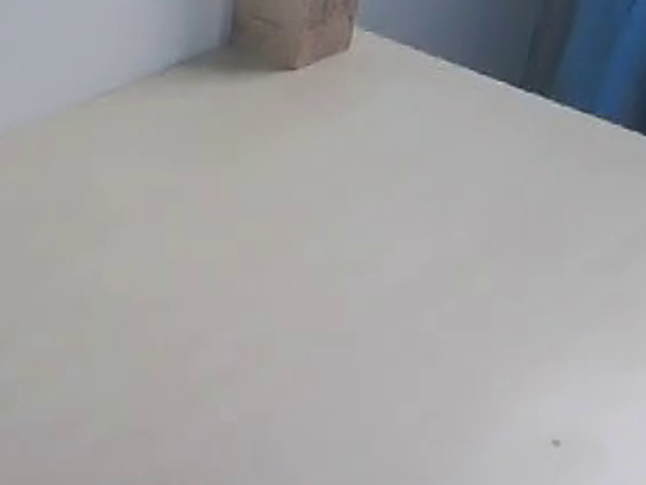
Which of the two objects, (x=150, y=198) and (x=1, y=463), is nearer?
(x=1, y=463)

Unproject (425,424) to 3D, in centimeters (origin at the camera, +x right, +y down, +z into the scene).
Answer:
(5.6, 10.2, 63.5)

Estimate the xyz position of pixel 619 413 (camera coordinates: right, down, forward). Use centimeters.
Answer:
(16.6, 9.8, 66.6)

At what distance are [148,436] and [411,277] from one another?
233 millimetres

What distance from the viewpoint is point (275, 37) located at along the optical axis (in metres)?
0.986

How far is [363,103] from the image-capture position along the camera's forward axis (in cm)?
95.8

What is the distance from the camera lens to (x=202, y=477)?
57.9 centimetres

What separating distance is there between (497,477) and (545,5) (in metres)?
1.036

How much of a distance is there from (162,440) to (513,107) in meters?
0.504

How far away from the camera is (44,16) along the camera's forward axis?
32.47 inches

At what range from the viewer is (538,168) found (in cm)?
89.7

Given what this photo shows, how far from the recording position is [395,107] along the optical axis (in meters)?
0.960

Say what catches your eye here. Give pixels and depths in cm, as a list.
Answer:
- table (393, 356): 68.3 cm

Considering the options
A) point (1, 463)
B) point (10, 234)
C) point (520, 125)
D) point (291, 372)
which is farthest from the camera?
point (520, 125)

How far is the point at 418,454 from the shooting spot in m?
0.615

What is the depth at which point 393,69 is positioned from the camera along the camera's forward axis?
3.340 ft

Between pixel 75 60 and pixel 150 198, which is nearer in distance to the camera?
pixel 150 198

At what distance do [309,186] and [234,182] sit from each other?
56 mm
